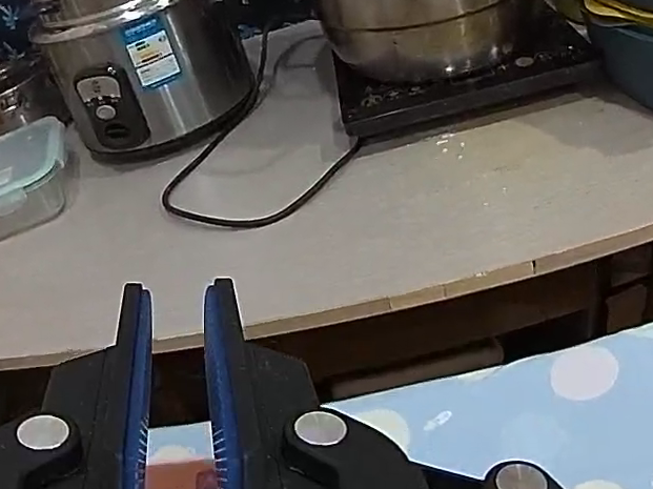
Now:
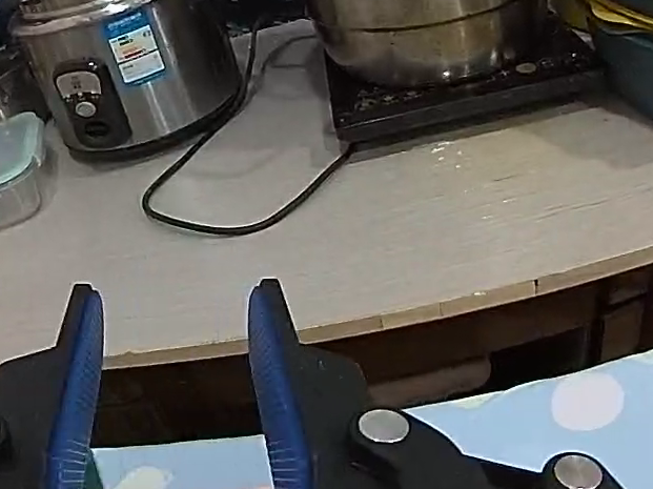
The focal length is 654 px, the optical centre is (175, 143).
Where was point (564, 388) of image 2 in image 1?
[561, 361]
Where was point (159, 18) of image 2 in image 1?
[173, 23]
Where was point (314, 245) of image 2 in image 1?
[325, 235]
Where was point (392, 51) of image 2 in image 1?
[396, 49]
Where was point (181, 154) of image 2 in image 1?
[198, 152]
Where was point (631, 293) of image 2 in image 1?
[633, 276]
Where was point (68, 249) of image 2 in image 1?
[93, 247]
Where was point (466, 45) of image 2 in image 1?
[466, 41]
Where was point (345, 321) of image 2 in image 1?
[355, 304]
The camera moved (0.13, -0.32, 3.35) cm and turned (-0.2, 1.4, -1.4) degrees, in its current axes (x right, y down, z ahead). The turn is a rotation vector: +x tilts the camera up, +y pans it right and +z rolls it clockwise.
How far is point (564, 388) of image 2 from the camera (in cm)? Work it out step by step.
Match in image 1: (561, 361)
Lens distortion: too large to triangulate
Depth by eye ≈ 33.9 cm
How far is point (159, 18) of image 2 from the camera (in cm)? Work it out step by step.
Match in image 1: (173, 23)
Lens distortion: small
Corrected for the turn = (173, 23) rotated by (0.2, -1.4, 1.4) degrees = (160, 20)
Disparity in y = 20 − 18 = 2 px, too small to triangulate
Depth by eye ≈ 69.5 cm
